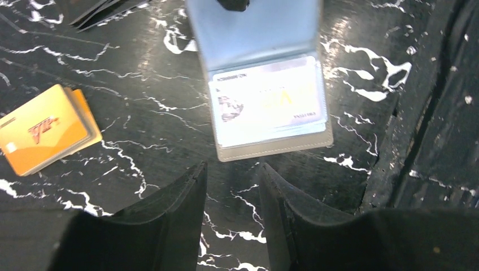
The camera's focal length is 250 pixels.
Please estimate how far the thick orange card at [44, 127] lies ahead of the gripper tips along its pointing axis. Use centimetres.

About 7.0 centimetres along the axis.

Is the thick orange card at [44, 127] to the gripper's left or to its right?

Left, that's it.

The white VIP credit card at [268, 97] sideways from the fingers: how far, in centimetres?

3.1 centimetres to the right or so.

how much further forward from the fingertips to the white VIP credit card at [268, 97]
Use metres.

The white VIP credit card at [268, 97]: 0.079 metres.

